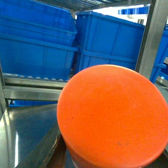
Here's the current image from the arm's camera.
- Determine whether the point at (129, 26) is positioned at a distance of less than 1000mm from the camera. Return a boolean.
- True
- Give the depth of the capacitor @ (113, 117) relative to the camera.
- About 60mm.
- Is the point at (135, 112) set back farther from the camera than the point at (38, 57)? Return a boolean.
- False
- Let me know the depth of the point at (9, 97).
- It's 553mm away.
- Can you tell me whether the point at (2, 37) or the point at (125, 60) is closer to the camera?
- The point at (2, 37) is nearer.
